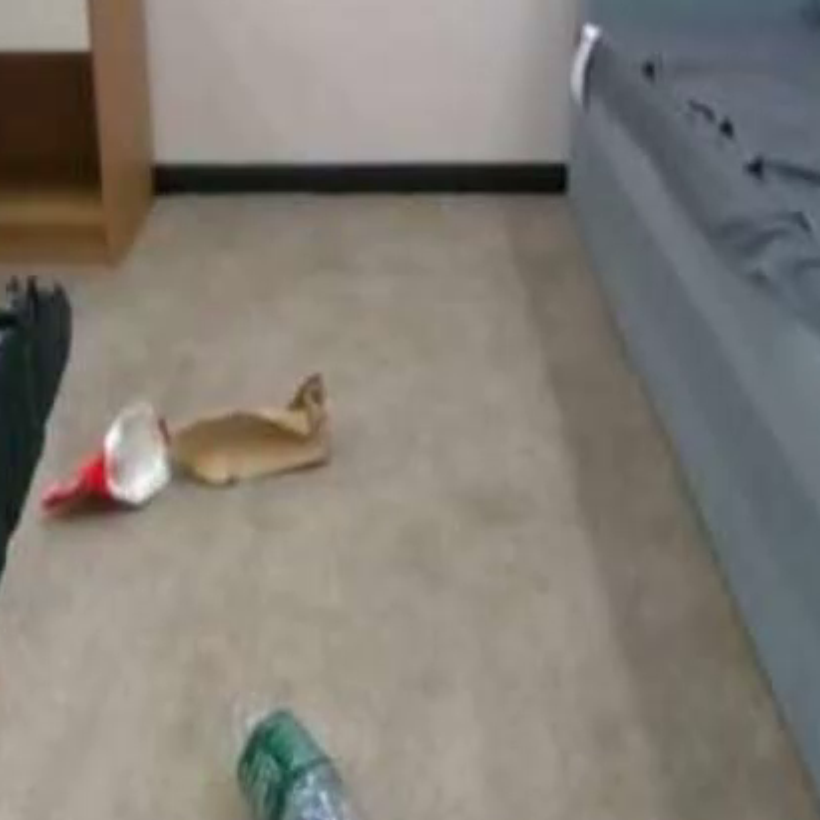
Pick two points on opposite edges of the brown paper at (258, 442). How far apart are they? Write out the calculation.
True size ≈ 17.3 cm
Edge pixels: (183, 471), (326, 416)
Size in the image = √((326 − 183)² + (471 − 416)²) = 153 px
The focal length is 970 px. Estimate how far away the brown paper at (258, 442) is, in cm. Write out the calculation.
Distance = focal length × true size ÷ size in the image = 970 × 17.3 ÷ 153 = 109.7 cm
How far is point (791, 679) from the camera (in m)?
0.800
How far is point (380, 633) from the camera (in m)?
0.925
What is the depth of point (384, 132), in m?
1.908
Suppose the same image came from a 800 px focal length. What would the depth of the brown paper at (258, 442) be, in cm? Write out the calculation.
Distance = focal length × true size ÷ size in the image = 800 × 17.3 ÷ 153 = 90.5 cm
